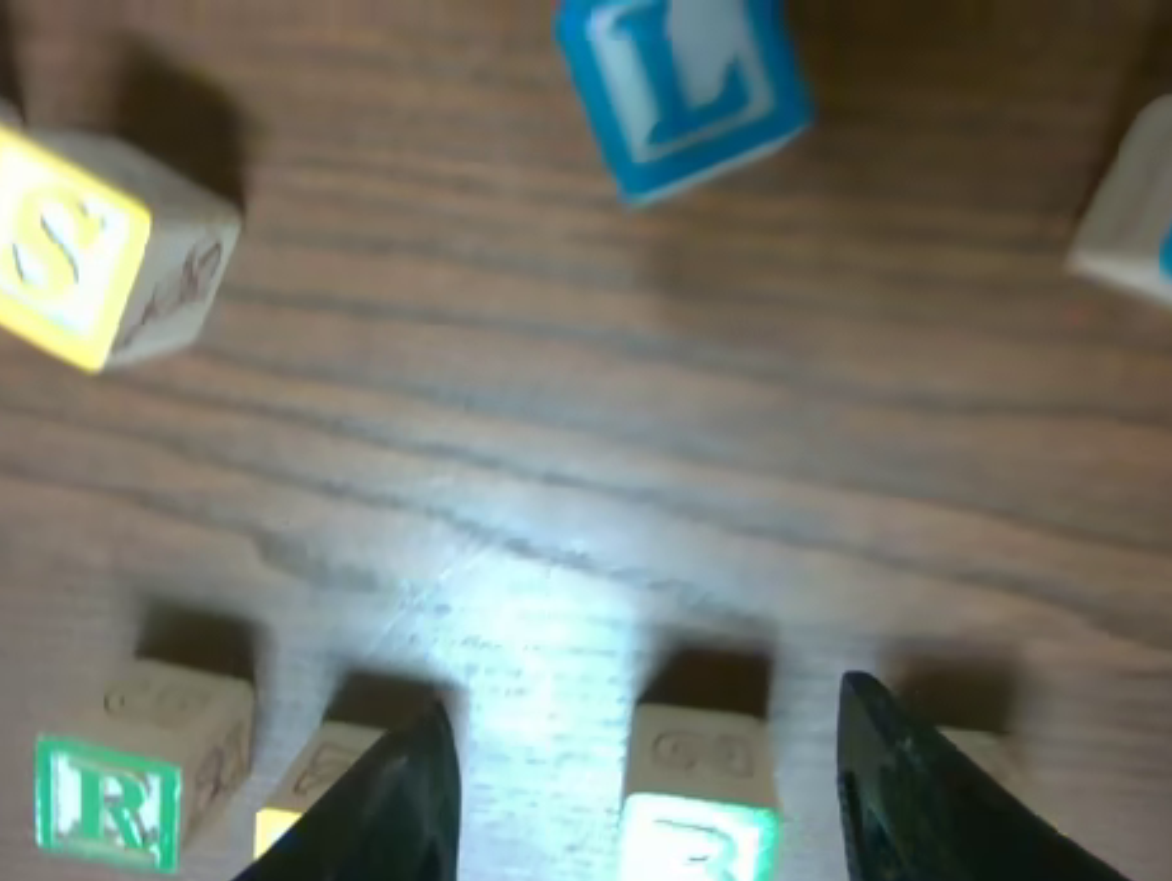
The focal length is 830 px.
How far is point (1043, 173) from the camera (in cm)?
15.0
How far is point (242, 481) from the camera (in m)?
0.177
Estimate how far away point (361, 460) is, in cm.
17.4
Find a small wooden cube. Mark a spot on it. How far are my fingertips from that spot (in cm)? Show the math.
Where the fingertips would meet: at (621, 755), depth ≈ 9.5 cm
Small wooden cube: at (138, 770), depth ≈ 16.3 cm
Forward = object depth - fingertip depth = 16.3 - 9.5 = 6.8 cm
Right of the fingertips ≈ -9.7 cm
Down from the fingertips ≈ 2.9 cm
Straight-line distance = √(forward² + right² + down²) = √(6.8² + (-9.7)² + 2.9²) = 12.2 cm
